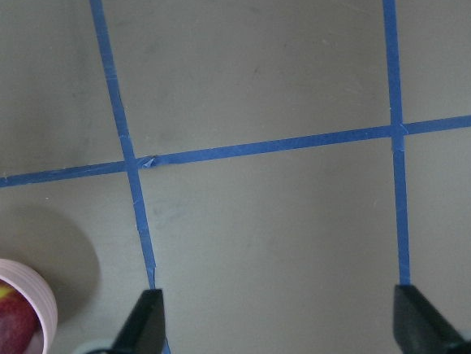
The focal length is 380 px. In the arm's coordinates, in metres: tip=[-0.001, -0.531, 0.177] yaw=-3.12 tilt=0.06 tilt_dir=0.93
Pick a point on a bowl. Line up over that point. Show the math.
Bowl: pixel (11, 272)
Spot straight below the gripper: (270, 194)
Offset right in the image: about -0.225 m
Offset up in the image: about -0.059 m
Image right, in the arm's axes = (cos(yaw), sin(yaw)) = (cos(-3.12), sin(-3.12)) = (-1.000, -0.022)
Image up, in the arm's axes = (-sin(yaw), cos(yaw)) = (0.022, -1.000)
Move = offset right * image right + offset up * image up = -0.225 * (-1.000, -0.022) + (-0.059) * (0.022, -1.000) = (0.224, 0.064) m
Target = tip + move = (-0.001, -0.531) + (0.224, 0.064) = (0.223, -0.467) m
Length of the move = sqrt(0.224^2 + 0.064^2) = 0.233 m
Lined up before the move (within 0.02 m)? 0.233 >= 0.02, so no
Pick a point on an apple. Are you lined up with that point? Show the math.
Apple: pixel (13, 323)
Spot straight below the gripper: (270, 194)
Offset right in the image: about -0.221 m
Offset up in the image: about -0.100 m
Image right, in the arm's axes = (cos(yaw), sin(yaw)) = (cos(-3.12), sin(-3.12)) = (-1.000, -0.022)
Image up, in the arm's axes = (-sin(yaw), cos(yaw)) = (0.022, -1.000)
Move = offset right * image right + offset up * image up = -0.221 * (-1.000, -0.022) + (-0.100) * (0.022, -1.000) = (0.219, 0.105) m
Target = tip + move = (-0.001, -0.531) + (0.219, 0.105) = (0.218, -0.426) m
Length of the move = sqrt(0.219^2 + 0.105^2) = 0.243 m
Lined up (within 0.02 m)? 0.243 >= 0.02, so no
